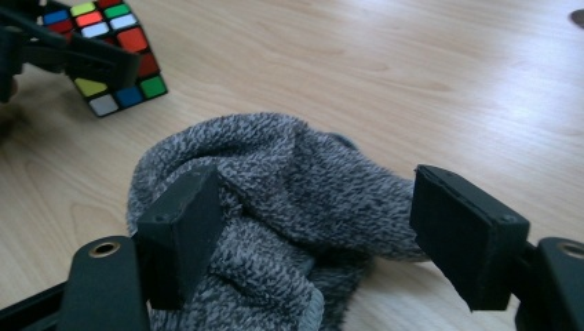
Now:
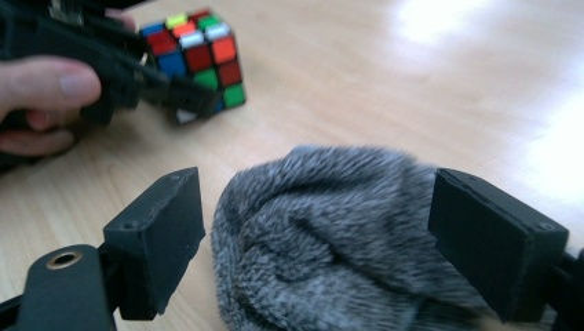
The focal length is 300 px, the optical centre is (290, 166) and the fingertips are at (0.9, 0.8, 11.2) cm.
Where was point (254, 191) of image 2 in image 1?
[160, 159]
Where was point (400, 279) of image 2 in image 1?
[299, 231]
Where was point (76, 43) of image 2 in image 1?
out of view
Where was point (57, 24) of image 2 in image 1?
out of view
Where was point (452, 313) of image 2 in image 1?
[344, 259]
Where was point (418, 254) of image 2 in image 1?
[311, 207]
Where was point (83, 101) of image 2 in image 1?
out of view
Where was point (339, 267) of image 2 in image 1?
[248, 219]
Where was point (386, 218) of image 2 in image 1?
[286, 176]
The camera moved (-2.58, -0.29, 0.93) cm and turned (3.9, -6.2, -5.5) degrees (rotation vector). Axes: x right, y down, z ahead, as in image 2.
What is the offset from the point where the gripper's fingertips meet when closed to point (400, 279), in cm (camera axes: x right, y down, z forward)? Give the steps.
Same point in image 1: (299, 231)
Lens distortion: small
With the camera's turn undone = (299, 231) rotated by (-3.9, 6.2, 5.5) degrees = (325, 256)
Parallax in x = 325 − 400 = -75 px
Pixels from centre = 325 − 290 = 35 px
Depth = (focal length × move right − pixels from centre × move ahead) ÷ parallax = (300 × (-2.58) − 35 × 0.93) ÷ (-75) = (-774 − 32.55) ÷ (-75) = -806.55 ÷ (-75) = 10.8 cm
Right of the camera = (x − centre x) × depth ÷ focal length = (400 − 290) × 10.8 ÷ 300 = 4.0 cm
Down from the camera = (y − centre y) × depth ÷ focal length = (279 − 166) × 10.8 ÷ 300 = 4.1 cm
From the fingertips = (right, down, depth) − fingertips = (4.0, 4.1, 10.8) − (0.9, 0.8, 11.2) = (3.1, 3.3, -0.4) cm
Would the fingertips close on that exact spot? no
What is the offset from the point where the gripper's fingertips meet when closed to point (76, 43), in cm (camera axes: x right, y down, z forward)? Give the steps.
Same point in image 1: out of view, so can't triangulate
Depth ≈ 15.4 cm
Right of the camera = (x − centre x) × depth ÷ focal length = (76 − 290) × 15.4 ÷ 300 = -11.0 cm
Down from the camera = (y − centre y) × depth ÷ focal length = (43 − 166) × 15.4 ÷ 300 = -6.3 cm
From the fingertips = (right, down, depth) − fingertips = (-11.0, -6.3, 15.4) − (0.9, 0.8, 11.2) = (-11.9, -7.1, 4.2) cm
Would the fingertips close on that exact spot? no
